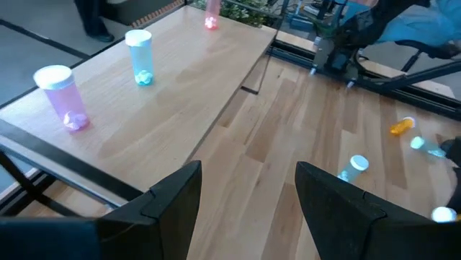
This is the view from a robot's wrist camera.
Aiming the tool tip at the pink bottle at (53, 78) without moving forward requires 16 centimetres to the left and 3 centimetres up.
